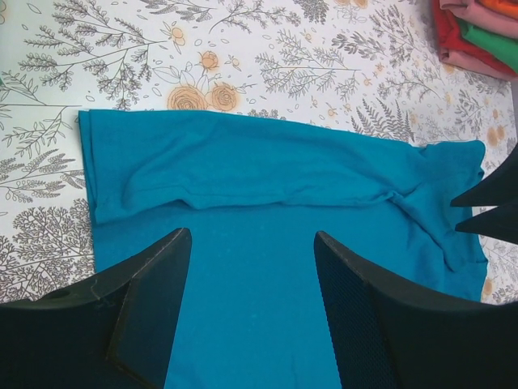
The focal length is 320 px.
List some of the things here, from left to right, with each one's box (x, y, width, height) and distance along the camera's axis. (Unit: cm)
teal cloth: [79, 110, 407, 279], 32.2 cm
red folded cloth: [432, 0, 86, 77], 49.8 cm
pink folded cloth: [439, 48, 79, 33], 53.6 cm
green folded cloth: [457, 19, 61, 53], 52.4 cm

